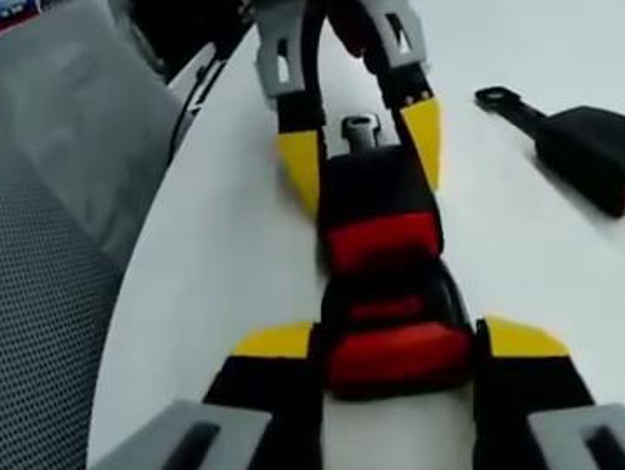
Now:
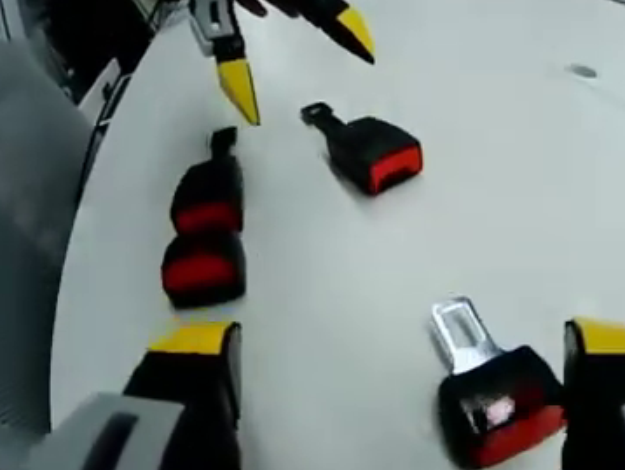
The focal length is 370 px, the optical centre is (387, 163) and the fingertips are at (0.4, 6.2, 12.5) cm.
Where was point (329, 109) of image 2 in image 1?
[514, 95]
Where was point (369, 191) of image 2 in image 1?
[615, 207]
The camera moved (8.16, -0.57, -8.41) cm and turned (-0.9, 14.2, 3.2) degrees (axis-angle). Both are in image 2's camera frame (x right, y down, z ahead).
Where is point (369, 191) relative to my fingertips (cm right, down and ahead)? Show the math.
Same point in image 1: (615, 207)
Lens distortion: too large to triangulate
Depth by eye ≈ 25.8 cm
Right of the camera = (x − centre x) × depth / focal length = (369 − 387) × 25.8 / 370 = -1.3 cm
Down from the camera = (y − centre y) × depth / focal length = (191 − 163) × 25.8 / 370 = 2.0 cm
Offset = (right, down, depth) − fingertips = (-1.3, 2.0, 25.8) − (0.4, 6.2, 12.5) = (-1.7, -4.2, 13.3) cm
Would closing now pinch that exact spot? no
